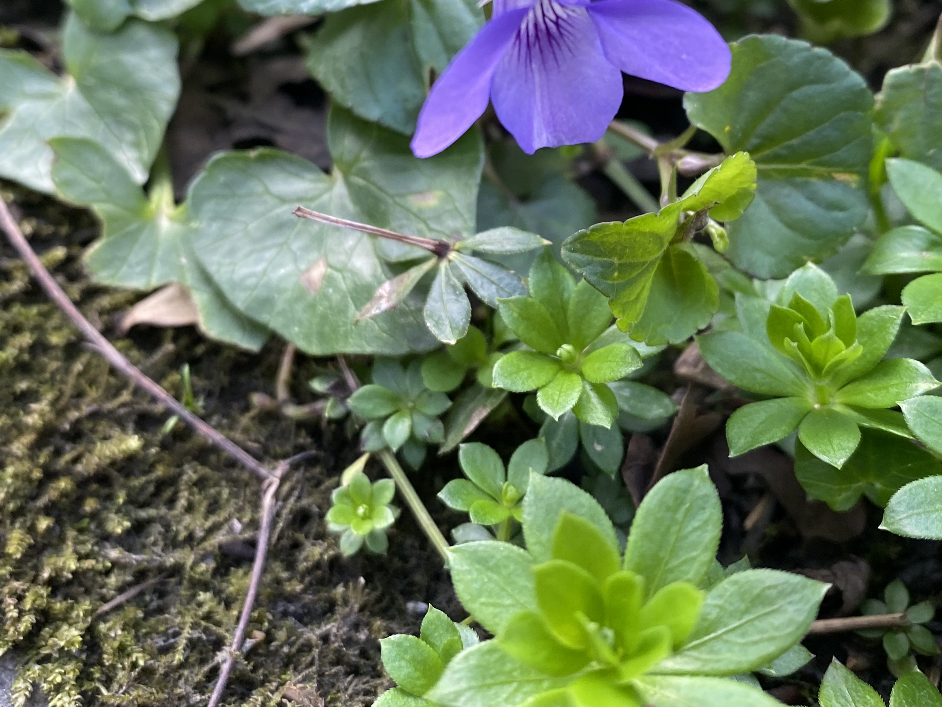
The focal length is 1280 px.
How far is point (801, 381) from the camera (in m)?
0.100
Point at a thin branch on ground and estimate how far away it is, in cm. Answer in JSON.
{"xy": [73, 310], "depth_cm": 12.2}
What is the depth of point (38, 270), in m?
0.124
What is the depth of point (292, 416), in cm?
11.8
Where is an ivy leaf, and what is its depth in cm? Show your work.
Position in the image: (325, 255)
Edge pixels: (202, 264), (473, 195)
Apparent span = sqrt((473 - 202)^2 + (264 - 195)^2) = 280 px
True span ≈ 2.6 cm
Depth = focal length * true span / apparent span = 1280 * 2.6 / 280 = 11.9 cm
